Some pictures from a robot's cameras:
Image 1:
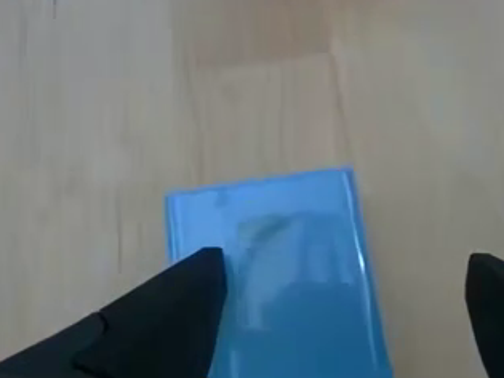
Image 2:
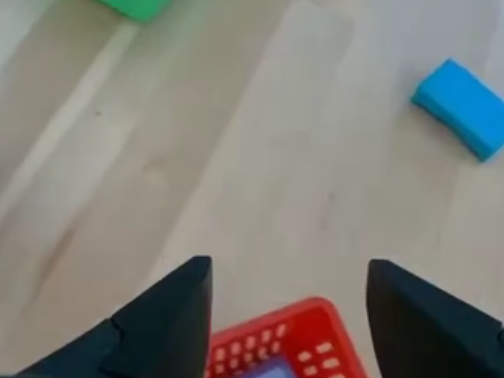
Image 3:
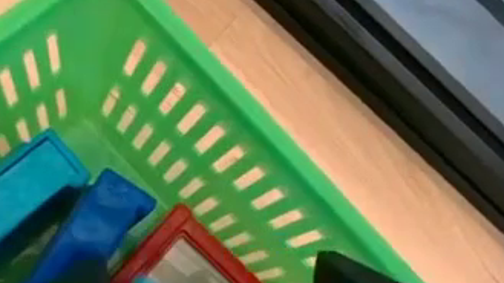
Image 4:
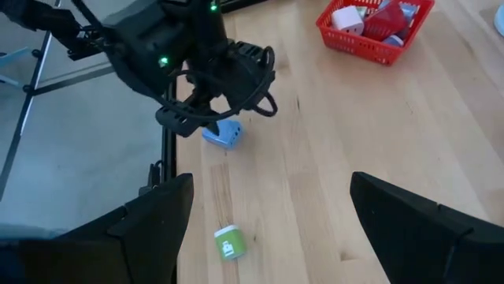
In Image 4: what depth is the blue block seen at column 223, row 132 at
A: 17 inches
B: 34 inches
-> A
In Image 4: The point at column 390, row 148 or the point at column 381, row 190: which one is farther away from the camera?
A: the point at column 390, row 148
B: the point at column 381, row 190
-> A
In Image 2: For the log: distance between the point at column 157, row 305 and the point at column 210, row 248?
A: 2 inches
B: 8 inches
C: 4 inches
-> B
